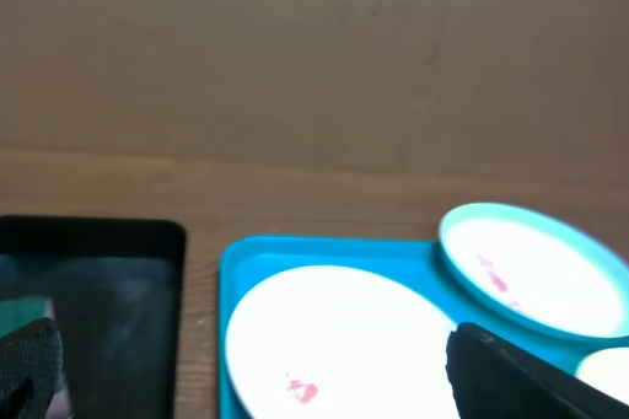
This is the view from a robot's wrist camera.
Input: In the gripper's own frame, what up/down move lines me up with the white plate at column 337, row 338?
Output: down 168 mm
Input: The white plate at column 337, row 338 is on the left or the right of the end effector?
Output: right
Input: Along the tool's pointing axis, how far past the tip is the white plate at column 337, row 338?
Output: 166 mm
